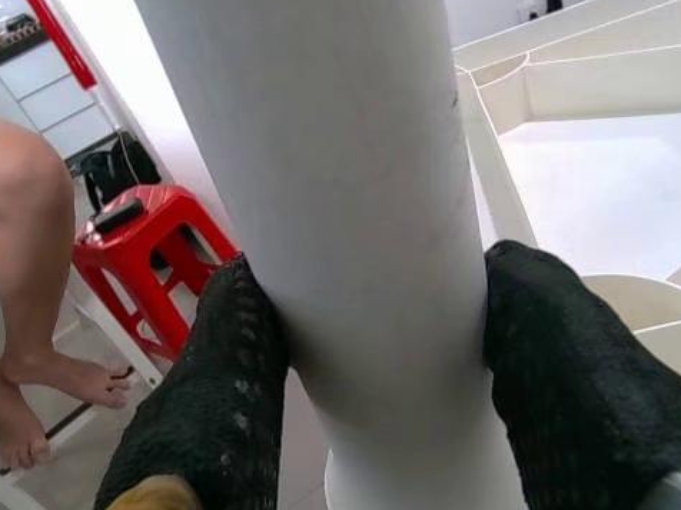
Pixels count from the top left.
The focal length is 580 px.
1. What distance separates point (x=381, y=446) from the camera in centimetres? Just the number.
9.5
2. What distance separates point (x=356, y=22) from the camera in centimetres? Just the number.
5.8
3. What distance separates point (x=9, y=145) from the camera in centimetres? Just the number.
87.1
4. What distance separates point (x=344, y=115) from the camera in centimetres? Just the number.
6.2
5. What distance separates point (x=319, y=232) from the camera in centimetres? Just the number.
6.9
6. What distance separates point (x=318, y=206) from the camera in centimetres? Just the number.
6.8
